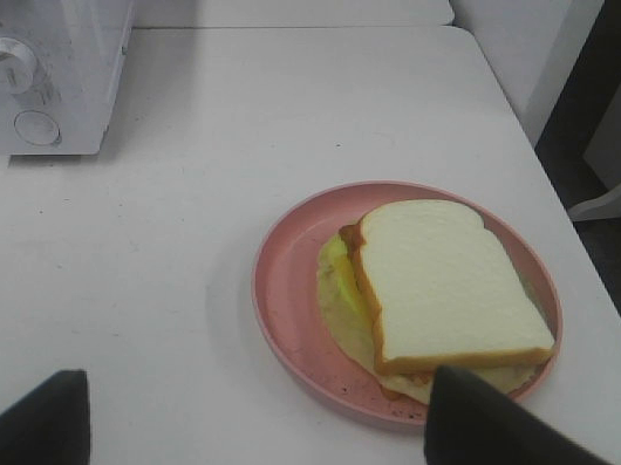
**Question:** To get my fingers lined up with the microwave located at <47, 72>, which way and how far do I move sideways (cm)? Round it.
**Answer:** I'd say 15cm left.

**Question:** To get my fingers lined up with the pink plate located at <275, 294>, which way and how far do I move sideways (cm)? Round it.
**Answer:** I'd say 2cm right.

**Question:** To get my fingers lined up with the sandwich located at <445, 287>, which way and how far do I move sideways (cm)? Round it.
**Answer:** I'd say 13cm right.

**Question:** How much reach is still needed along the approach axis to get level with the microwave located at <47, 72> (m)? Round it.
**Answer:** Something like 0.37m.

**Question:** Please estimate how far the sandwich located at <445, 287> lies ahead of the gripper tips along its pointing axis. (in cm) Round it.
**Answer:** The sandwich located at <445, 287>: 24cm.

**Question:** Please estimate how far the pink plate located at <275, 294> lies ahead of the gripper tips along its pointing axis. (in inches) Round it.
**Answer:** 11in.

